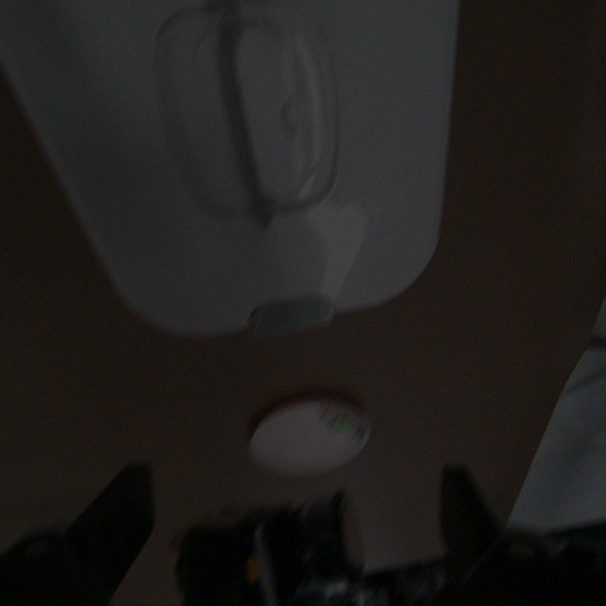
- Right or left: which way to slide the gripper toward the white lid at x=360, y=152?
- Right
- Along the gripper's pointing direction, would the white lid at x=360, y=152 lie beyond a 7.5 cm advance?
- Yes
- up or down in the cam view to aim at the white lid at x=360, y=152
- Up
